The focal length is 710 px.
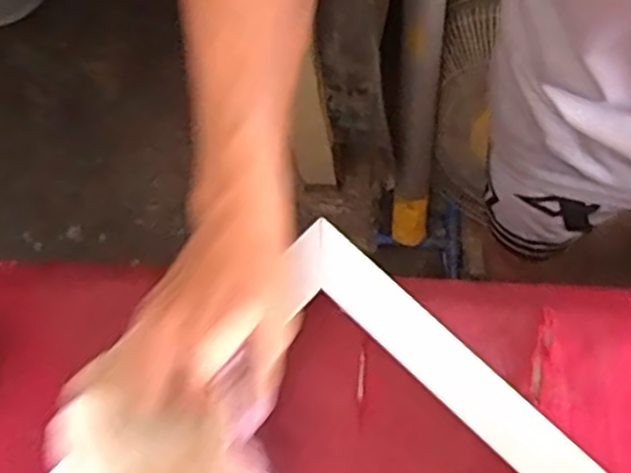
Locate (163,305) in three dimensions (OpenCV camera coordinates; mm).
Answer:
(-81, 37, 419)

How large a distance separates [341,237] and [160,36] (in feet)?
4.175

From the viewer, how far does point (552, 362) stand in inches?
18.25

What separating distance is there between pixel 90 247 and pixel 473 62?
803mm

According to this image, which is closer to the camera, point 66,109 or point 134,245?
point 134,245

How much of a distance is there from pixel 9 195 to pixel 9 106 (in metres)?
0.209

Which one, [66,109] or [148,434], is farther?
[66,109]

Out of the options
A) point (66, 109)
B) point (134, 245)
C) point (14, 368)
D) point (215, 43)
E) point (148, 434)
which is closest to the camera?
point (215, 43)

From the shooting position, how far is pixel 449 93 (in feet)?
3.627

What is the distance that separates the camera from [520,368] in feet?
1.530

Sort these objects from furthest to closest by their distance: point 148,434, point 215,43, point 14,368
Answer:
point 14,368 → point 148,434 → point 215,43

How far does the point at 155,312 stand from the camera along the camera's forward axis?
421 mm

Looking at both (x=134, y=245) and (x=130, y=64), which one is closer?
(x=134, y=245)

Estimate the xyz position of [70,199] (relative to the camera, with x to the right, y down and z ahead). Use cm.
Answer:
(-46.6, -7.6, 149.1)

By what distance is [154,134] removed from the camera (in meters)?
1.560

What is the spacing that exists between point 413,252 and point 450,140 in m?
0.242

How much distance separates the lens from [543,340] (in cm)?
46.8

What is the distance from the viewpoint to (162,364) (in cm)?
41.8

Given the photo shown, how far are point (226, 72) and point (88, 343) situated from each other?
9.07 inches

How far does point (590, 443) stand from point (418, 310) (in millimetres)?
140

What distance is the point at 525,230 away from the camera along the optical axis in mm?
679

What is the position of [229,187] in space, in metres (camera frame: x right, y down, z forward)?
(-0.046, -0.029, 0.418)

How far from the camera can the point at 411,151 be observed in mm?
1161
